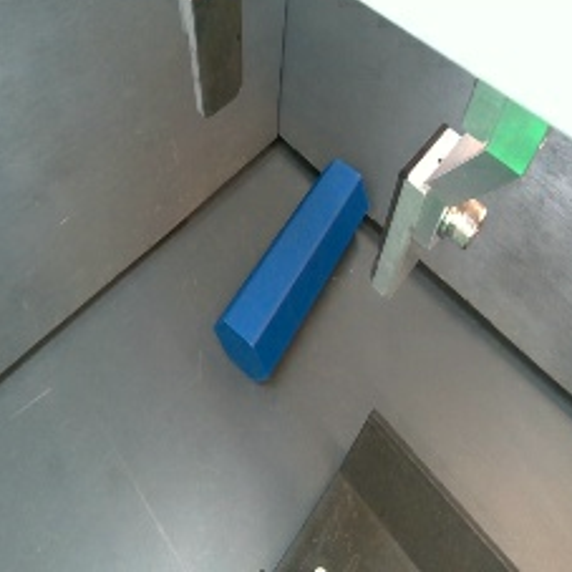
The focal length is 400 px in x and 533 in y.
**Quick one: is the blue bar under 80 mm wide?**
Yep.

